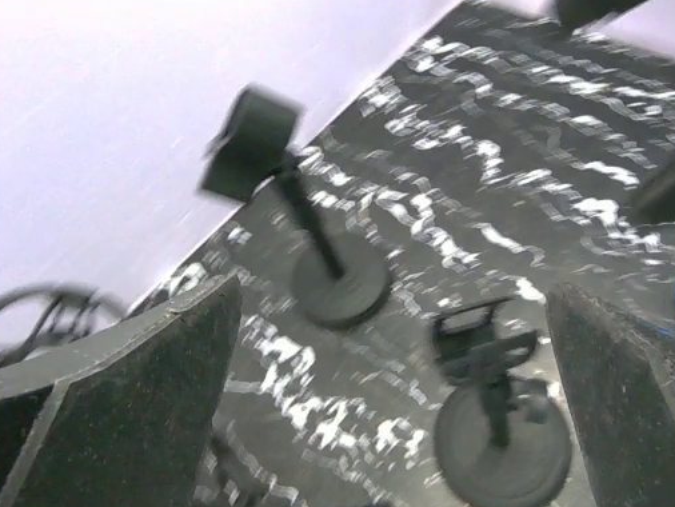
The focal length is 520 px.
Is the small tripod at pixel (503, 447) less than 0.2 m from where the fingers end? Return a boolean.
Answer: False
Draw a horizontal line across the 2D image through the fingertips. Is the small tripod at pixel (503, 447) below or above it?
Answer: Below
